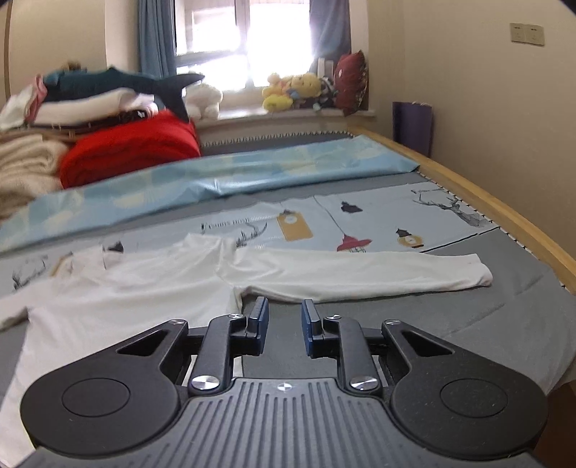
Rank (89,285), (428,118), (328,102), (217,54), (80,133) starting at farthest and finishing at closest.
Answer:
(217,54) → (328,102) → (428,118) → (80,133) → (89,285)

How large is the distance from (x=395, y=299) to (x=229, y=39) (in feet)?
7.614

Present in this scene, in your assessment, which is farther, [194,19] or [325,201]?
[194,19]

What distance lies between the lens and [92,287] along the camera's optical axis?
0.464 m

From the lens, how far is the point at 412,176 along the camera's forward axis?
0.852 metres

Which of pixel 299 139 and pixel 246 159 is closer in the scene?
pixel 246 159

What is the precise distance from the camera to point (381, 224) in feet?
1.995

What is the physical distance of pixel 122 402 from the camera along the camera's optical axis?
0.144ft

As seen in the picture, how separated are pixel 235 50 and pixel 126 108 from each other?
1.456m

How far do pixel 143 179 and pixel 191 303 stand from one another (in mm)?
617

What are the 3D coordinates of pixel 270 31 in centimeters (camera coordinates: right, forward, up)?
(-12.1, 171.7, 172.9)

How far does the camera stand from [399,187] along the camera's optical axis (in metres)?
0.784

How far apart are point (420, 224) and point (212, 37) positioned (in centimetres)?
221.5

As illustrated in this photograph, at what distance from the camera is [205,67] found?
71.30 inches

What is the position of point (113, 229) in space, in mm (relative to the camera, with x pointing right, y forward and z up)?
(-498, 671, 36)

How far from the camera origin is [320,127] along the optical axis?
56.11 inches

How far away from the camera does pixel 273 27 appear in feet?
5.561

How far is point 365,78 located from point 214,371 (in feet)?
5.327

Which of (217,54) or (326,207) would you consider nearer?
(326,207)

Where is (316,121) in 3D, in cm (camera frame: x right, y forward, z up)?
(17.6, 140.4, 67.5)

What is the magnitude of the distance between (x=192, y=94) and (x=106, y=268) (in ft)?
3.609

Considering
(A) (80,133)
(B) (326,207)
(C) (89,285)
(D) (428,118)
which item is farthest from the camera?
(D) (428,118)

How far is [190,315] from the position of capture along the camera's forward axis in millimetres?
400
